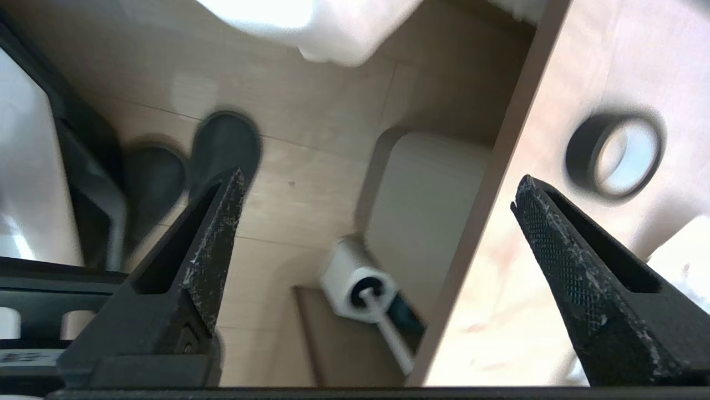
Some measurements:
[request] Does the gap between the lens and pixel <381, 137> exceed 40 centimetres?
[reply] Yes
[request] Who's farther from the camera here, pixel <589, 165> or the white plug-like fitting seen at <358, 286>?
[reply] The white plug-like fitting seen at <358, 286>
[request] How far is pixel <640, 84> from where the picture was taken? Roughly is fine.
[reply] 22 centimetres
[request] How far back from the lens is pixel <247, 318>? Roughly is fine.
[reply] 82 centimetres
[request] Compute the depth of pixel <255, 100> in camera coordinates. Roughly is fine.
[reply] 64 centimetres
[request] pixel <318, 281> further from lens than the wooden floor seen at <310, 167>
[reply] Yes
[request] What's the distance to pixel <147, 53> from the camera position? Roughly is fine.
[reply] 56 centimetres
